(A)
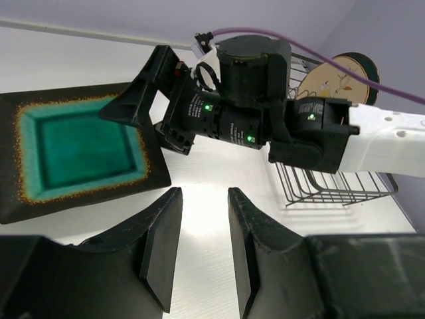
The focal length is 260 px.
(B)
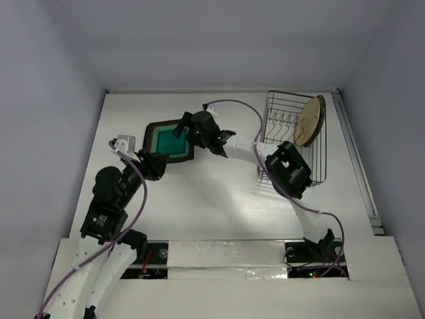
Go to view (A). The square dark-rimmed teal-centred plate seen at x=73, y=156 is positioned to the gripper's left.
